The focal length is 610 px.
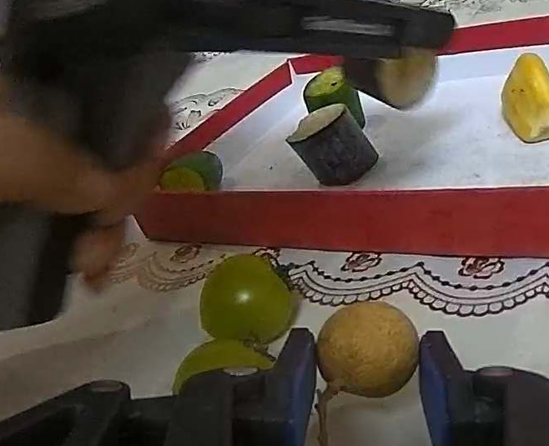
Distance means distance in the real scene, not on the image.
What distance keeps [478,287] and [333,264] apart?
70 mm

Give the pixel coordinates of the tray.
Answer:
(469, 217)

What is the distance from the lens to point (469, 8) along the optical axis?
547mm

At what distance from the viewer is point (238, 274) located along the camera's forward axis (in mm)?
233

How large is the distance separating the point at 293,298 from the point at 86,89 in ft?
0.394

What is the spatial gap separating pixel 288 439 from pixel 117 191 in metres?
0.143

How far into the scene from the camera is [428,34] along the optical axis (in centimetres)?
20.1

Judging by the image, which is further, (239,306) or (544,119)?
(544,119)

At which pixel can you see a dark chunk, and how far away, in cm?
[333, 145], 31.1 cm

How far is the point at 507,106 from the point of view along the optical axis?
0.298 m

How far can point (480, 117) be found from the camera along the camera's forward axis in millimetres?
330

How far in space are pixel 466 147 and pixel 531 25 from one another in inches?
4.19

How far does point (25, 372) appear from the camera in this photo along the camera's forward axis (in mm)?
284

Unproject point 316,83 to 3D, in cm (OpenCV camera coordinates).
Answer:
(2.5, -8.5, 37.3)

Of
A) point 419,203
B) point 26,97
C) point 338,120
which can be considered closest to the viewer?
point 26,97

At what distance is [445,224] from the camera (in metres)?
0.228

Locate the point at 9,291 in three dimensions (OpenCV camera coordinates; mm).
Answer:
(-96, 25, 210)

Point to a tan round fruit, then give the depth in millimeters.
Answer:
[369, 349], 128 millimeters

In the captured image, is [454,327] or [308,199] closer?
[454,327]

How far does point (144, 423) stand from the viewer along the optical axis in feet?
0.292
